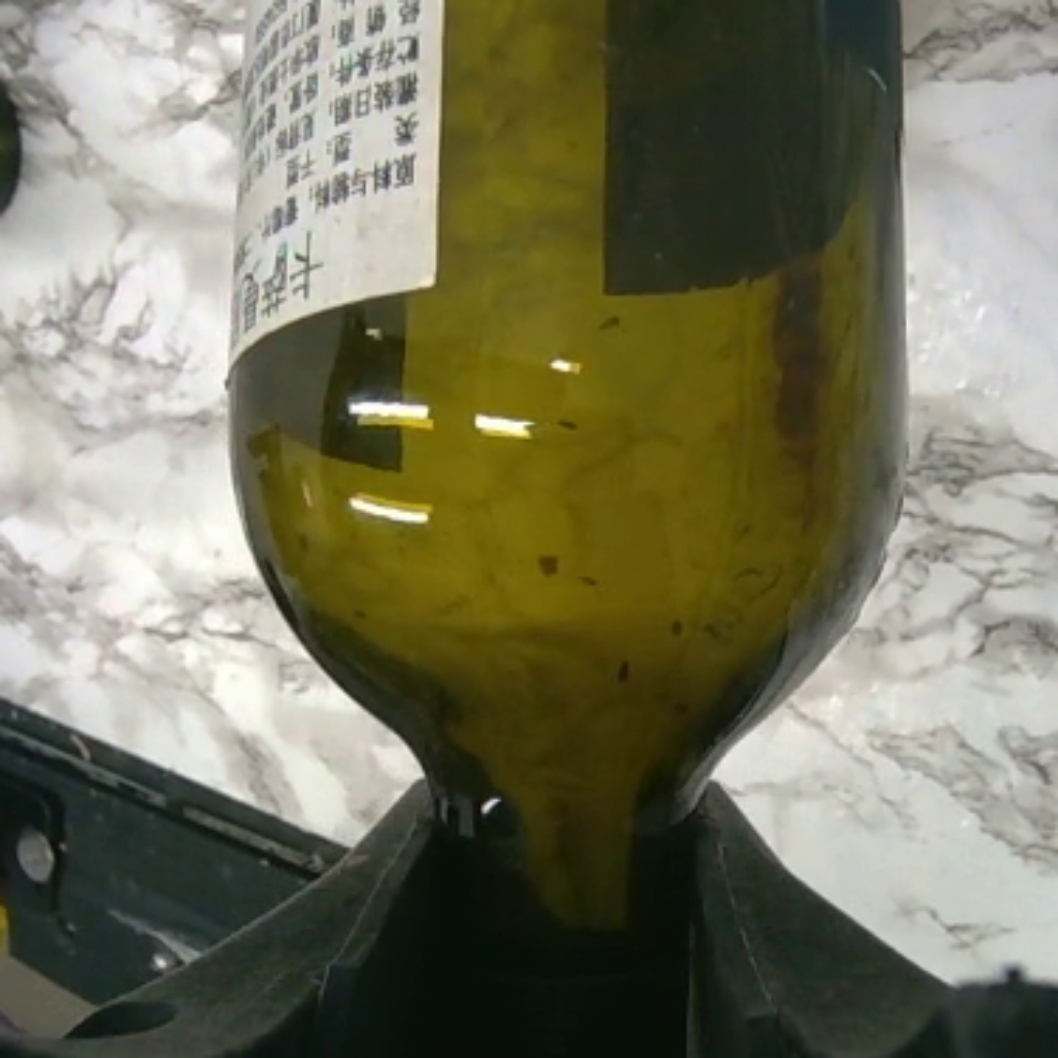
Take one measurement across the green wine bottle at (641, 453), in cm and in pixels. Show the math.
Actual size ≈ 6.7 cm
Edges: (234, 453), (901, 453)
Apparent size = 901 - 234 = 667 px
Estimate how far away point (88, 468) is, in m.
0.527
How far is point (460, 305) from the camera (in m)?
0.093
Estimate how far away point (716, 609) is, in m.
0.101
